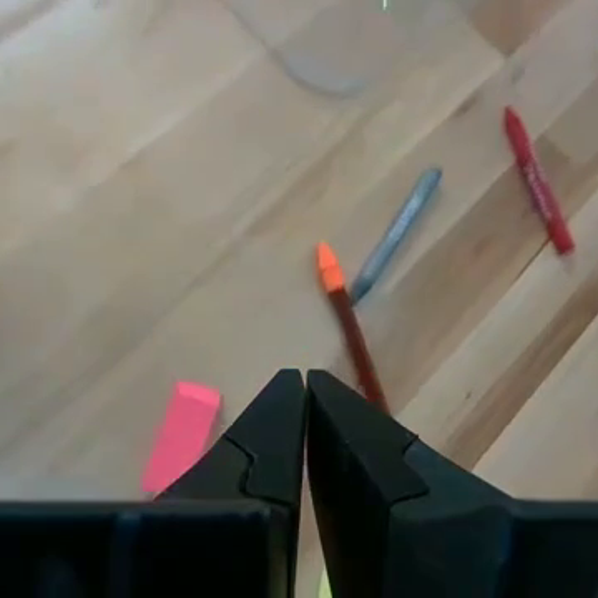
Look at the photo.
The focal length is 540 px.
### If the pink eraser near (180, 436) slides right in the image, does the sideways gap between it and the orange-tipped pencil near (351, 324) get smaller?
Yes

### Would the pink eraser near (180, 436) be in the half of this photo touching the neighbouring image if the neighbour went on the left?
Yes

